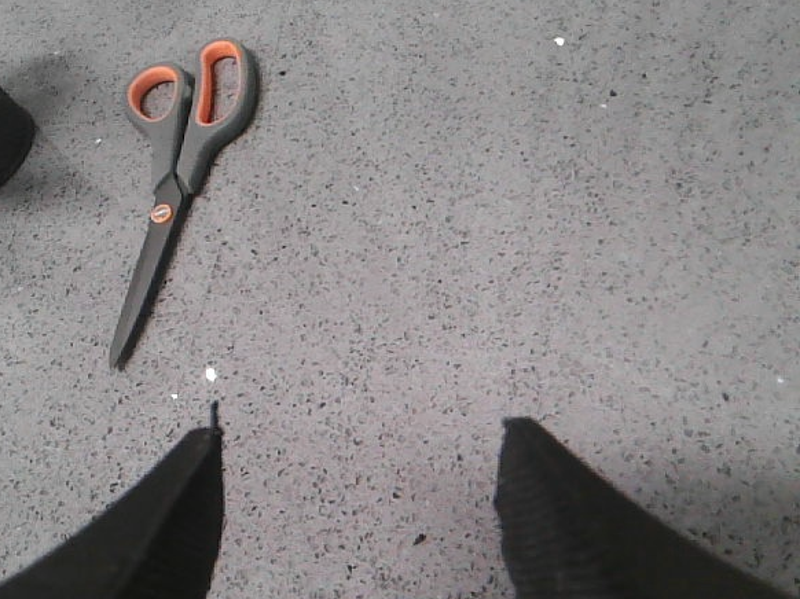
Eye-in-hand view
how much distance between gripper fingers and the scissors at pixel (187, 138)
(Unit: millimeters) 278 millimeters
